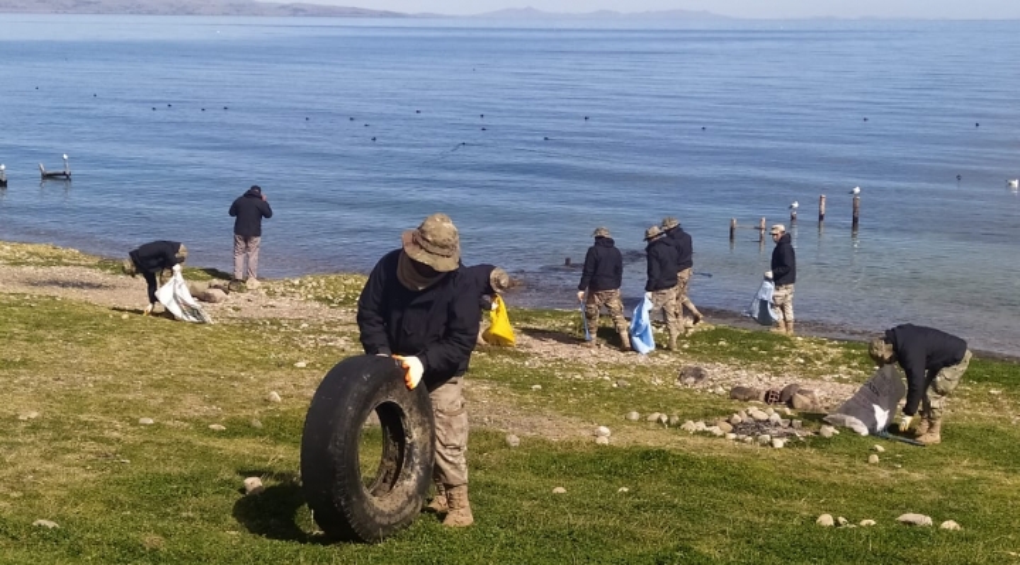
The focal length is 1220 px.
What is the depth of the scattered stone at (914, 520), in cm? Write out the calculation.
Endpoints: (896, 517), (933, 522)
True size ≈ 37.5 cm
Apparent size = √((933 − 896)² + (522 − 517)²) = 37 px
Distance = focal length × true size ÷ apparent size = 1220 × 37.5 ÷ 37 = 1236.5 cm
